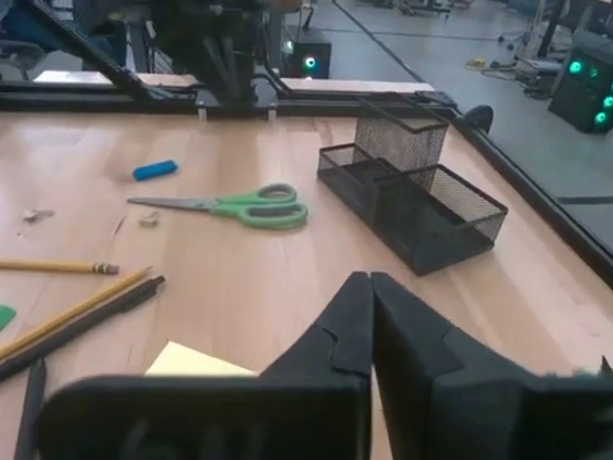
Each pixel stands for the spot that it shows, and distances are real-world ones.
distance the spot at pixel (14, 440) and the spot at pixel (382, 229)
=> about 33.9 cm
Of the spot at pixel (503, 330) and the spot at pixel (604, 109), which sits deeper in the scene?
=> the spot at pixel (604, 109)
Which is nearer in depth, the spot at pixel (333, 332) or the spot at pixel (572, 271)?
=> the spot at pixel (333, 332)
